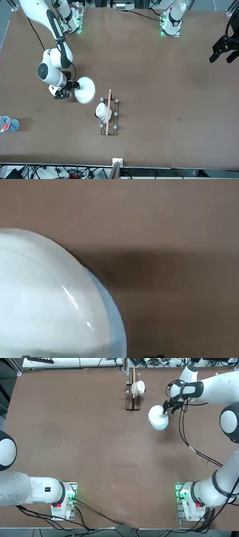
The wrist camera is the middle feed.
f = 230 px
Question: What depth would a depth sensor at the camera report for the point at [118, 323]?
Answer: 7.3 inches

Question: how far between the white IKEA plate located at [7, 321] and the blue IKEA plate located at [116, 339]
Answer: 3.3 inches

Question: Guess how far the white IKEA plate located at [7, 321] is from the lens.
Answer: 6.2 inches

